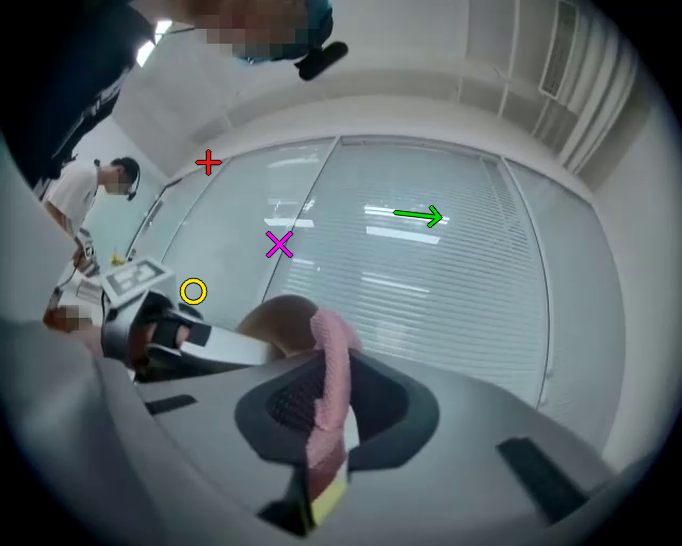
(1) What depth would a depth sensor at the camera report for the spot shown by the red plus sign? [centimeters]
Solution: 141.9cm
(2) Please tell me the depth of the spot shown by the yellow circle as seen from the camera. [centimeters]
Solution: 65.8cm
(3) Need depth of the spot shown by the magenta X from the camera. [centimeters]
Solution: 65.0cm
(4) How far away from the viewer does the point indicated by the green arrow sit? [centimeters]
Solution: 57.8cm
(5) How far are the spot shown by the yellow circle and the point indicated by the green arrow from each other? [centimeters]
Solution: 121.4cm
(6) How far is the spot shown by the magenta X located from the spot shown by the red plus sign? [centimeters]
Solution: 198.7cm
